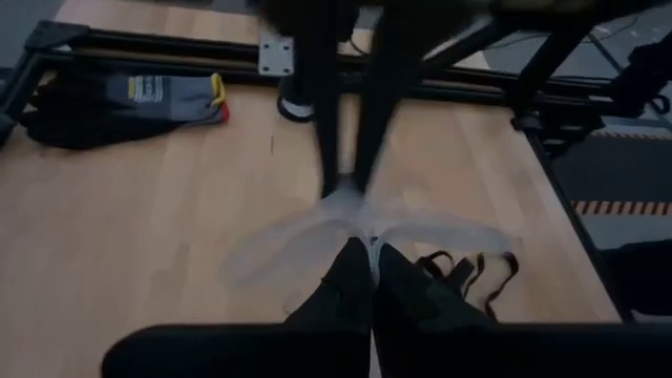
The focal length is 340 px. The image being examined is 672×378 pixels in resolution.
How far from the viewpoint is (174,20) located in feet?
1.83

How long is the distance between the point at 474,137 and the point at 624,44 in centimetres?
301.8

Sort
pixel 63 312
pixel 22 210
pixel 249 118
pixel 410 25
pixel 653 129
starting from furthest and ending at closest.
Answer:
pixel 653 129
pixel 249 118
pixel 22 210
pixel 63 312
pixel 410 25

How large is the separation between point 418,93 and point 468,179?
0.17 metres

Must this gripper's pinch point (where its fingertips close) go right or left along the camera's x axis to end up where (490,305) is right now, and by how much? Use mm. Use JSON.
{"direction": "right", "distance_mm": 164}

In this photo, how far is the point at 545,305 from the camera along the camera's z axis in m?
0.40

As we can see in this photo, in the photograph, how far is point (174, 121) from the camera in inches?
16.93

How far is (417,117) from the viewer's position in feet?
1.77

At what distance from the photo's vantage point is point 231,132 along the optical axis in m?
0.45

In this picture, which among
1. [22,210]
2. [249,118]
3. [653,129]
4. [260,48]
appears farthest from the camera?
[653,129]

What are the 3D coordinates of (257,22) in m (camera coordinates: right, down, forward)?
(-0.141, -0.298, 0.595)

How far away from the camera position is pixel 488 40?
1.597 ft

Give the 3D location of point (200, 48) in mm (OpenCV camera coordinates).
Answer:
(-208, -216, 508)

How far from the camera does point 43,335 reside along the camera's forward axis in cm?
29.2

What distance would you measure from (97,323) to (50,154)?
213 mm

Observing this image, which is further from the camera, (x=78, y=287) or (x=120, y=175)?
(x=120, y=175)

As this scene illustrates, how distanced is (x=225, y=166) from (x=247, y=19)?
0.32 metres

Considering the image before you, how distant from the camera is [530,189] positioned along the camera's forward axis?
1.642 feet

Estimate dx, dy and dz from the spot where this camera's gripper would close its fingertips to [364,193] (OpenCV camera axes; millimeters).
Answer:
(0, -18, 21)

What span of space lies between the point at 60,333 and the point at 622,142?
238.2cm

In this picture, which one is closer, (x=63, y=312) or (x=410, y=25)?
(x=410, y=25)

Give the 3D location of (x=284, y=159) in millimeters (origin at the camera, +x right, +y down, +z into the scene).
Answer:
(-71, -43, 446)

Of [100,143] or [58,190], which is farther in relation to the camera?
[100,143]

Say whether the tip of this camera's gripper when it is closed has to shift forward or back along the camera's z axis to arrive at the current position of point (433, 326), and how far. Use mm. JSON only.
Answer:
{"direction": "back", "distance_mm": 53}

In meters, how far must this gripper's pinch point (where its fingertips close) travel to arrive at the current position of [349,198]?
0.03

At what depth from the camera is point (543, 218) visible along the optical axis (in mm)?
472

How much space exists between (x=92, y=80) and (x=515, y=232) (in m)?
0.58
